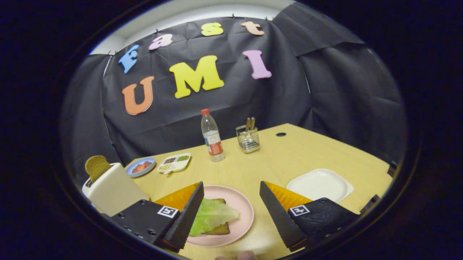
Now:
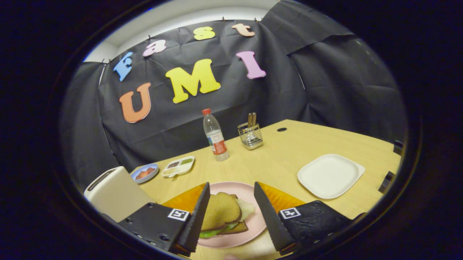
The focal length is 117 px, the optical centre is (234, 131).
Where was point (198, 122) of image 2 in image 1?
[198, 120]
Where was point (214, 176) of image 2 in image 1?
[207, 176]
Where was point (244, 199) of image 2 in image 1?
[231, 204]
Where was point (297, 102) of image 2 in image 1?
[301, 106]
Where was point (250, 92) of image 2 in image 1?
[253, 93]
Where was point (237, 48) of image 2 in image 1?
[245, 46]
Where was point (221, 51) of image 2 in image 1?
[228, 48]
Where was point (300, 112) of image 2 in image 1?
[303, 116]
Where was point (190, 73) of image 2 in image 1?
[194, 69]
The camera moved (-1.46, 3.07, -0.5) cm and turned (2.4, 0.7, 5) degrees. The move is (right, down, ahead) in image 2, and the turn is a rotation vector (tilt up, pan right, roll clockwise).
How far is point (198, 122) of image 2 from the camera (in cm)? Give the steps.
Match in image 1: (198, 120)
Lens distortion: small
Corrected for the turn = (198, 120) rotated by (-2.4, -0.7, -5) degrees = (196, 128)
Parallax in y = 128 − 122 = 6 px, too small to triangulate
Depth by eye ≈ 78.6 cm
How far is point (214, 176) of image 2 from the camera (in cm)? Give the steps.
Match in image 1: (207, 176)
Lens distortion: too large to triangulate
Depth by eye ≈ 36.3 cm
